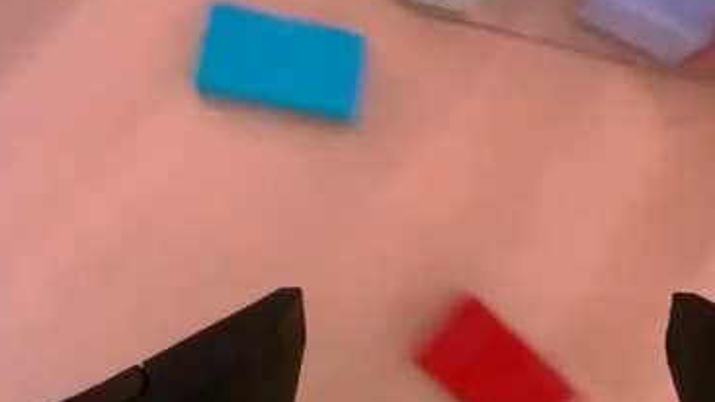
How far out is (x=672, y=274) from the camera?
277 mm

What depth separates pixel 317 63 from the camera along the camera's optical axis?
0.257 meters

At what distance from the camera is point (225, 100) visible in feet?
0.850

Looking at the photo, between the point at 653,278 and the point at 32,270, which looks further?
the point at 653,278

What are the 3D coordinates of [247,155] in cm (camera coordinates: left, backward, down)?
(4.3, -25.7, -1.8)

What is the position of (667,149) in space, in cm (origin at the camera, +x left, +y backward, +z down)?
(-14.8, -28.8, -2.5)

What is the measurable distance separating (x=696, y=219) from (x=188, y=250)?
8.95 inches

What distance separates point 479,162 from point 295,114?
8.1 centimetres

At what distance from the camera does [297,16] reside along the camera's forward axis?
0.888 feet

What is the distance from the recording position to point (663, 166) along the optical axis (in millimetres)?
286

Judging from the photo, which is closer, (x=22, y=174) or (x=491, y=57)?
(x=22, y=174)

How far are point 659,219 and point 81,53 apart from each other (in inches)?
10.06

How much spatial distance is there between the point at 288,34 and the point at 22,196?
11.5 centimetres

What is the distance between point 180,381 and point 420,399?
0.193 meters

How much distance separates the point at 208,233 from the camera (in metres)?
0.249

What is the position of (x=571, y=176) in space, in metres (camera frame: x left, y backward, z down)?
(-0.097, -0.278, -0.011)

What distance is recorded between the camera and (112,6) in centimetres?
25.9

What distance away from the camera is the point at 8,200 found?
241 millimetres

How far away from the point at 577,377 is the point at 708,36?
0.535ft

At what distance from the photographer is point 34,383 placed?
231 millimetres
